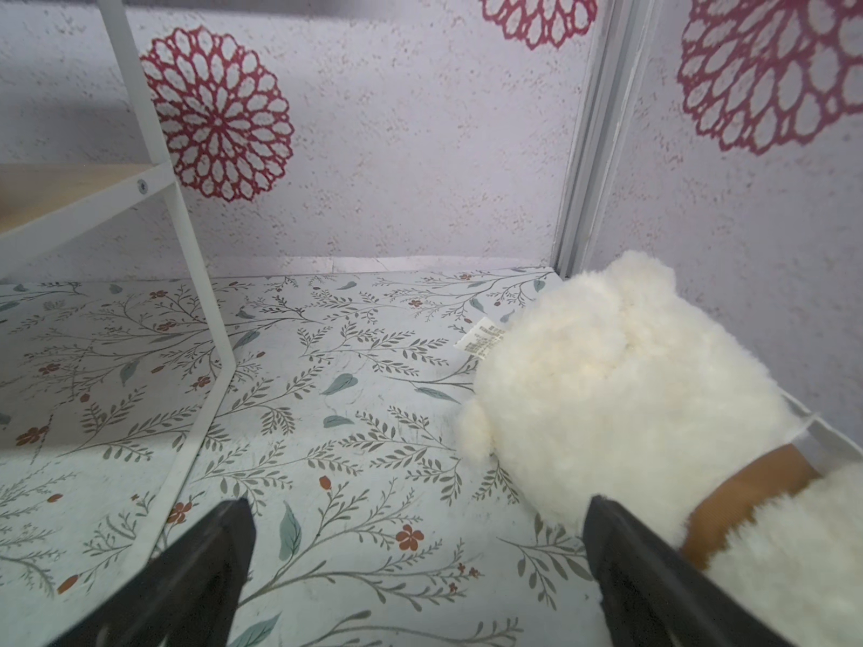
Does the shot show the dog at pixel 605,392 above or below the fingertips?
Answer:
above
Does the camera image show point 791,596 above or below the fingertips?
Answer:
below
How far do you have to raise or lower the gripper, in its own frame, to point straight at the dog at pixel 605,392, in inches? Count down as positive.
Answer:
1.0
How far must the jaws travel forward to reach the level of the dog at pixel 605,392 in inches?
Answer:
3.4
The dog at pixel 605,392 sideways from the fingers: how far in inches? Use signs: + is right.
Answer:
3.7
